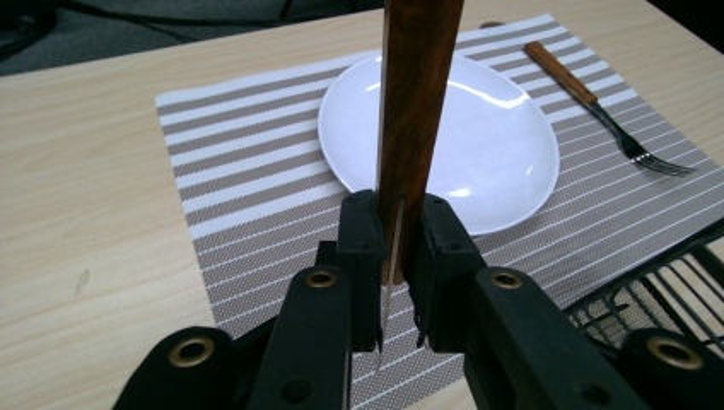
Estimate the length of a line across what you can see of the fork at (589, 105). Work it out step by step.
Actual size ≈ 18.8 cm
Edge pixels: (524, 52), (676, 175)
Apparent size = sqrt((676 - 524)^2 + (175 - 52)^2) = 196 px
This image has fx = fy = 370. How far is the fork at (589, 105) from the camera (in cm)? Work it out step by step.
Depth = focal length * actual size / apparent size = 370 * 18.8 / 196 = 35.5 cm
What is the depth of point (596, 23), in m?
0.449
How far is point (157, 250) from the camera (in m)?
0.249
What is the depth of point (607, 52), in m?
0.420
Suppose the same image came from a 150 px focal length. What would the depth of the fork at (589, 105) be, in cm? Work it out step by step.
Depth = focal length * actual size / apparent size = 150 * 18.8 / 196 = 14.4 cm
